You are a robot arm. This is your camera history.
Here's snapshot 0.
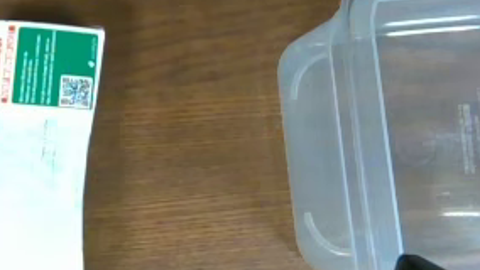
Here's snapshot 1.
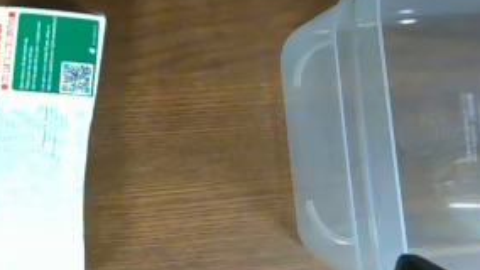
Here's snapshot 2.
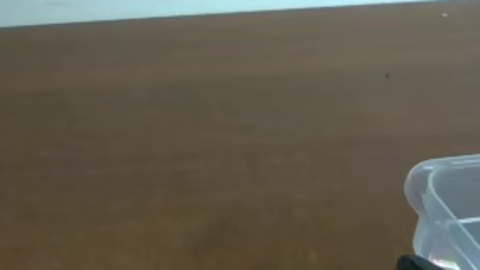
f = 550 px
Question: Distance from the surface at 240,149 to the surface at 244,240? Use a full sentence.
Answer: The straight-line distance between the surface at 244,240 and the surface at 240,149 is 9 cm.

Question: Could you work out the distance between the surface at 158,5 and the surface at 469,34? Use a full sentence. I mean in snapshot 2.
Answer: The direct distance between the surface at 158,5 and the surface at 469,34 works out to 33 cm.

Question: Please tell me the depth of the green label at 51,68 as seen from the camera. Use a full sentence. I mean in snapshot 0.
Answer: In camera coordinates, the green label at 51,68 has a depth of 22 cm.

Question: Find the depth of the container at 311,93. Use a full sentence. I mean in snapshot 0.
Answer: Seen from the camera, the container at 311,93 lies at a depth of 28 cm.

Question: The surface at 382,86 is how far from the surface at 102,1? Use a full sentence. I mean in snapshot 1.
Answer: The surface at 382,86 lies at a distance from the surface at 102,1 of about 14 cm.

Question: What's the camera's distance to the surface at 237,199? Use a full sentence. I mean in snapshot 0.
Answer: Looking through the camera, the surface at 237,199 is about 27 cm away.

